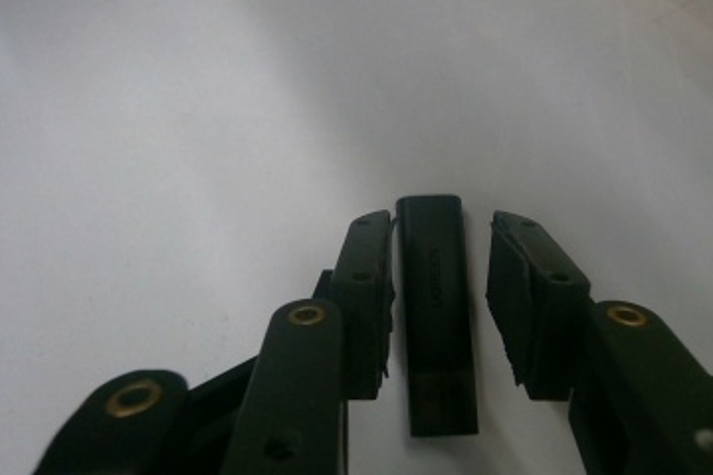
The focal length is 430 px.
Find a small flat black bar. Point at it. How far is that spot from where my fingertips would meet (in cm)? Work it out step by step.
Where the fingertips would meet: at (441, 262), depth ~ 11.2 cm
Small flat black bar: at (438, 317), depth ~ 10.7 cm
Forward = object depth - fingertip depth = 10.7 - 11.2 = -0.5 cm
Right of the fingertips ~ -0.1 cm
Down from the fingertips ~ 1.3 cm
Straight-line distance = sqrt(forward**2 + right**2 + down**2) = sqrt((-0.5)**2 + (-0.1)**2 + 1.3**2) = 1.4 cm
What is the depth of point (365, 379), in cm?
7.2
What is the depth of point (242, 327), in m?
0.11
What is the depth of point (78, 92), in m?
0.14
